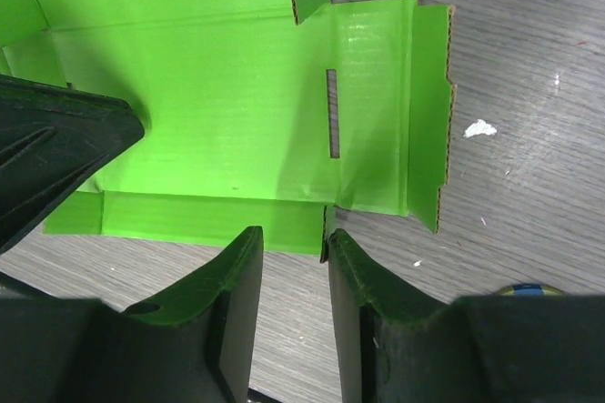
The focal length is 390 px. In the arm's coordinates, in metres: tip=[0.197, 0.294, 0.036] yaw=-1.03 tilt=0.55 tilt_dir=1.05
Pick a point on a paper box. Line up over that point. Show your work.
Paper box: at (213, 44)
Going straight down, the gripper lands at: (308, 213)
Gap right in the image ≈ -0.040 m
Gap up in the image ≈ 0.067 m
Image right, in the arm's axes = (cos(yaw), sin(yaw)) = (cos(-1.03), sin(-1.03)) = (0.515, -0.857)
Image up, in the arm's axes = (-sin(yaw), cos(yaw)) = (0.857, 0.515)
Move = gap right × image right + gap up × image up = -0.040 × (0.515, -0.857) + 0.067 × (0.857, 0.515) = (0.037, 0.069) m
Target = tip + move = (0.197, 0.294) + (0.037, 0.069) = (0.234, 0.363) m
Distance to move = √(0.037² + 0.069²) = 0.078 m
Lined up before moving (within 0.02 m)? 0.078 ≥ 0.02, so no
